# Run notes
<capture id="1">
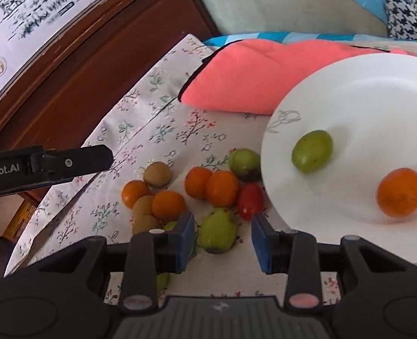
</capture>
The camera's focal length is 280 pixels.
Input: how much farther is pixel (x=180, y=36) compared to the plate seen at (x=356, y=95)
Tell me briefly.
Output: About 230 millimeters.
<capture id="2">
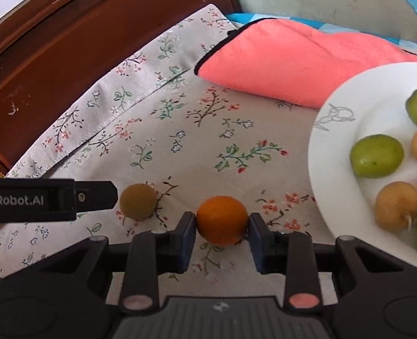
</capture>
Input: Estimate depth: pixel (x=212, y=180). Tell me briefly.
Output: About 217 millimeters.
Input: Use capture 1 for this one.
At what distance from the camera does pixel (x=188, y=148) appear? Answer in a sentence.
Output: The camera is 320 millimeters from pixel (x=188, y=148).
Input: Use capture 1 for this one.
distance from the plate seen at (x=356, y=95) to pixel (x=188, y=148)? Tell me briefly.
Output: Estimated: 189 millimeters.
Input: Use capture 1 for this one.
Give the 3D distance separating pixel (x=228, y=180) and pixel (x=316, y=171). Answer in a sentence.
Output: My estimate is 71 millimeters.
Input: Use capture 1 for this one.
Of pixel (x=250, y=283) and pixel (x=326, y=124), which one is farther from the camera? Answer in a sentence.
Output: It would be pixel (x=326, y=124).
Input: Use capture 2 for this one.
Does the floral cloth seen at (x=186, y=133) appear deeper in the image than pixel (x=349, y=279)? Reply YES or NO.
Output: YES
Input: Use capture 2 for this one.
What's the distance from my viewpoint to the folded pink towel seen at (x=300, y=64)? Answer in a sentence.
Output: Its depth is about 235 millimeters.
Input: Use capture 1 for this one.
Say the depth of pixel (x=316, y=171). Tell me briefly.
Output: Around 213 millimeters.
